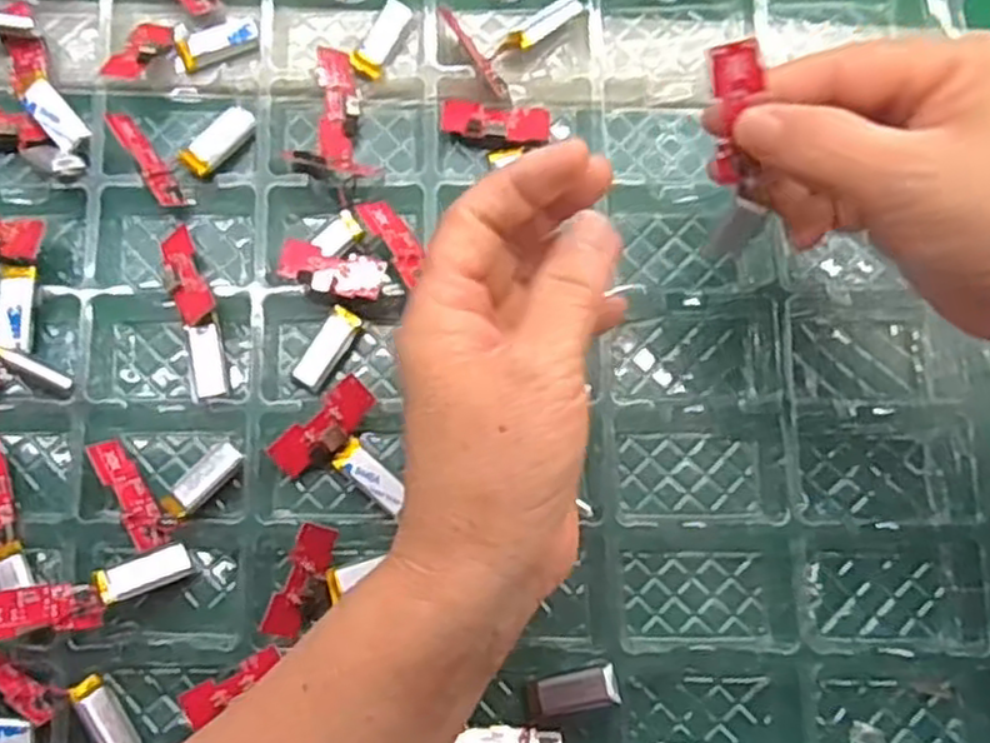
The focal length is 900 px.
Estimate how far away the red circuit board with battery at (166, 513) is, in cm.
33.7
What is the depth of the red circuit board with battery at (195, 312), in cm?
35.4
